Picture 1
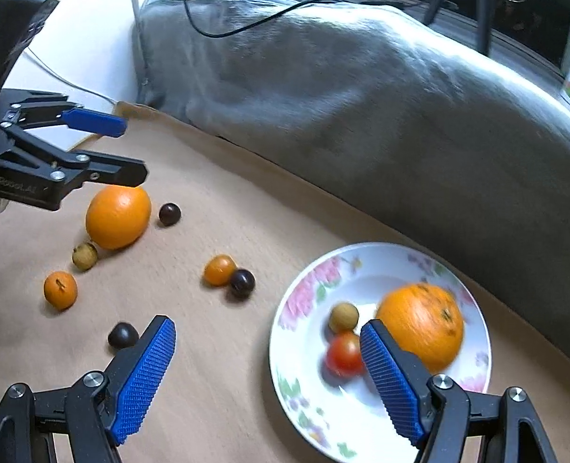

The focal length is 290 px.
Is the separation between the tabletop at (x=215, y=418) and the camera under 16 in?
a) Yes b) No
a
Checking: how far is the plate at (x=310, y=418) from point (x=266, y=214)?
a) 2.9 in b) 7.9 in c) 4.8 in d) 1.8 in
b
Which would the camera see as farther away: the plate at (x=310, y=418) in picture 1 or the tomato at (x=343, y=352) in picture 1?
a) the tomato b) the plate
a
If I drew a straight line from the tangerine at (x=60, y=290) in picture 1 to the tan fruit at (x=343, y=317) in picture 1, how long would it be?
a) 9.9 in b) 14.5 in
a
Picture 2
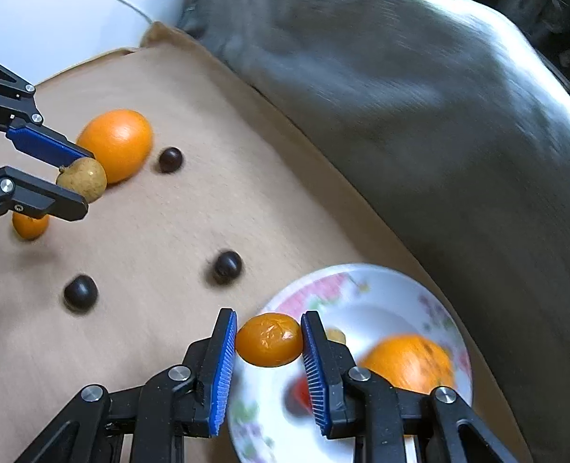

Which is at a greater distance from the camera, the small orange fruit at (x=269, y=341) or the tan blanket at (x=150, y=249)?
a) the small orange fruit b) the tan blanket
b
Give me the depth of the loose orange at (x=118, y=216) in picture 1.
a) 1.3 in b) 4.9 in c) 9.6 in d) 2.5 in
c
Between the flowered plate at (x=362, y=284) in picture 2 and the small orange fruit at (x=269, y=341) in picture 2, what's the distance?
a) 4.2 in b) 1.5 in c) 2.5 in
a
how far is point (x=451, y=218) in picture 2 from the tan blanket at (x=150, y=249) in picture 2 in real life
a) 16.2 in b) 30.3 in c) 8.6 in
c
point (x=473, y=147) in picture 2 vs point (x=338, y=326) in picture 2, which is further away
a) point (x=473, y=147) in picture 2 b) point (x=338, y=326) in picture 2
b
